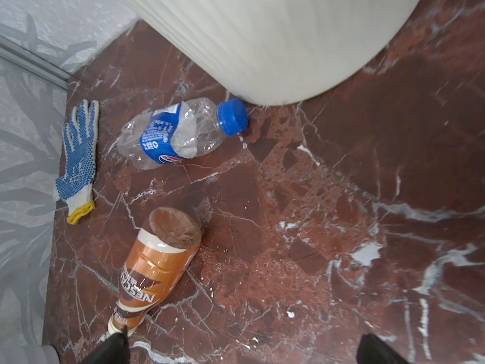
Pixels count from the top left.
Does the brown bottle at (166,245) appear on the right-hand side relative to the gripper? No.
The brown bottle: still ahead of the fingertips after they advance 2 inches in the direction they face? Yes.
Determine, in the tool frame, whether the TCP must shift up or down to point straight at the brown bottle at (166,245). Down.
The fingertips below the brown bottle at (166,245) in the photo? Yes.
